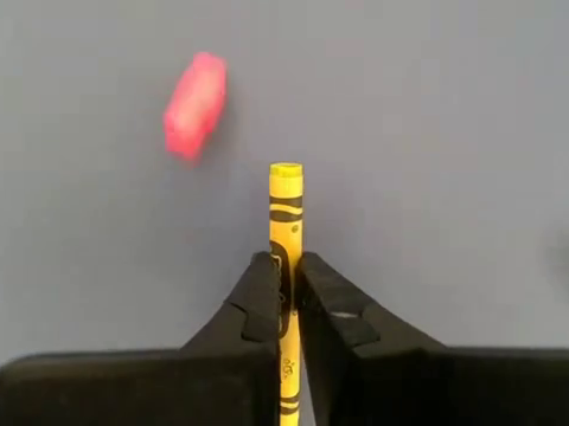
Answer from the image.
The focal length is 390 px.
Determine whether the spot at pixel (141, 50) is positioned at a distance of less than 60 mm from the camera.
No.

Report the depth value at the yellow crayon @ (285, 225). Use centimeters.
About 10.0 cm.

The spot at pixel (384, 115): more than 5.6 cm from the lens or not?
Yes.

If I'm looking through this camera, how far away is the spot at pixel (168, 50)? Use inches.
About 4.8 in.

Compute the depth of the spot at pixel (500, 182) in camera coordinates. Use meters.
About 0.137 m.

